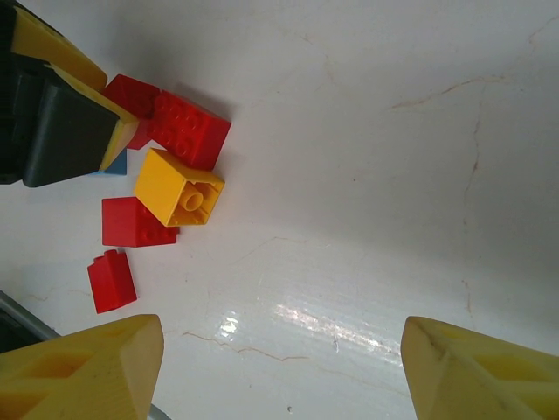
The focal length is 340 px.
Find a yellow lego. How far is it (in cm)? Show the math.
Location: (181, 194)
Endpoints: (139, 175), (212, 210)
Size in the image = √((212 − 139)² + (210 − 175)²) = 81 px
Physical size ≈ 4.8 cm
Depth = focal length × physical size ÷ size in the image = 340 × 4.8 ÷ 81 = 20.1 cm
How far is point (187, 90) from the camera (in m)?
0.231
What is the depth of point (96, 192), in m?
0.292
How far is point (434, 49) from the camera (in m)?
0.147
